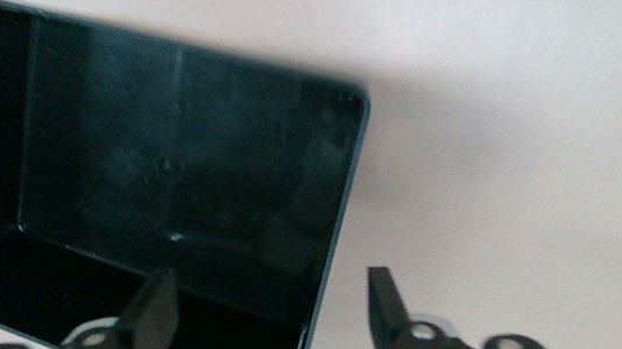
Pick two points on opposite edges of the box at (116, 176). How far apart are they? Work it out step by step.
True size ≈ 23.8 cm
Endpoints: (82, 322), (151, 35)
Apparent size = sqrt((151 - 82)^2 + (322 - 35)^2) = 295 px
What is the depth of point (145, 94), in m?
0.385
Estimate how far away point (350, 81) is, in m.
0.342
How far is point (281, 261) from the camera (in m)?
0.380
